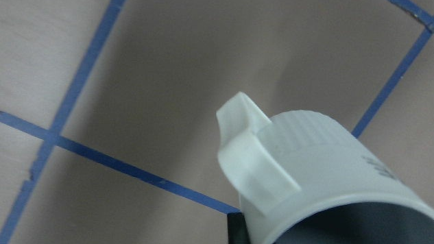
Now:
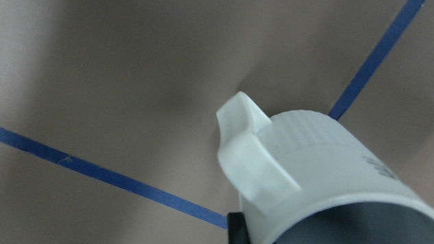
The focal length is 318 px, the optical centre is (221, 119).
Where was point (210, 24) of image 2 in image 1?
[239, 49]
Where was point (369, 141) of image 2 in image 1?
[373, 145]
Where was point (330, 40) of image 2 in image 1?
[340, 60]
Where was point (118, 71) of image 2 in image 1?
[159, 90]
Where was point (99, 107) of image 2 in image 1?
[142, 121]
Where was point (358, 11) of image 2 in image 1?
[364, 36]
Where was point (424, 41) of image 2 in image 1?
[418, 60]
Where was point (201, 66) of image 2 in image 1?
[231, 85]
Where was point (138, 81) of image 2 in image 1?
[176, 98]
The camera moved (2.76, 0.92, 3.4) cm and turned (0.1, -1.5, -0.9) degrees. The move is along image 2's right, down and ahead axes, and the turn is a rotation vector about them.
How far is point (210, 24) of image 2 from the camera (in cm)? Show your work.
Match in image 1: (239, 49)
Lens distortion: small
With the camera's turn undone = (239, 49) rotated by (-0.1, 1.5, 0.9) degrees = (248, 50)
Shift in x = 248 − 210 = 38 px
Pixels from centre = 248 − 221 = 27 px
Depth = (focal length × move right − pixels from centre × move ahead) / shift = (318 × 2.76 − 27 × 3.4) / 38 = (877.68 − 91.8) / 38 = 785.88 / 38 = 20.7 cm
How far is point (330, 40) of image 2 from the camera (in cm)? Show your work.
Match in image 1: (340, 60)
Lens distortion: small
With the camera's turn undone = (340, 60) rotated by (-0.1, 1.5, 0.9) degrees = (350, 62)
Shift in y = 62 − 40 = 22 px
Pixels from centre = 62 − 119 = -57 px
Depth = (focal length × move down − pixels from centre × move ahead) / shift = (318 × 0.92 − (-57) × 3.4) / 22 = (292.56 − (-193.8)) / 22 = 486.36 / 22 = 22.1 cm
